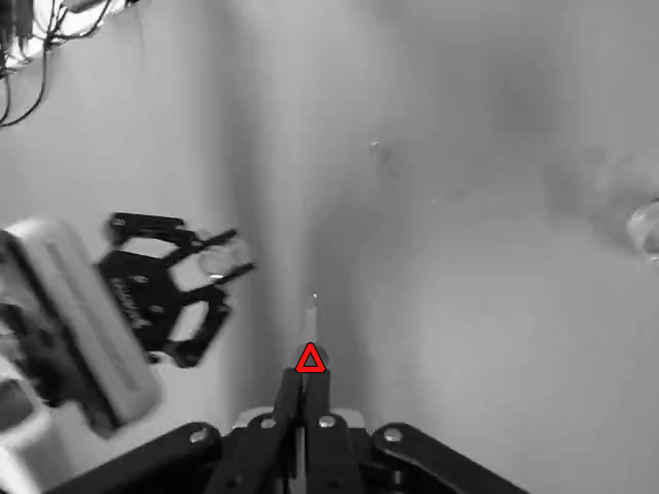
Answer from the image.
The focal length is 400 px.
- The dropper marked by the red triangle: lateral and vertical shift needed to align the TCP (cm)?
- Right: 0 cm / up: 1 cm
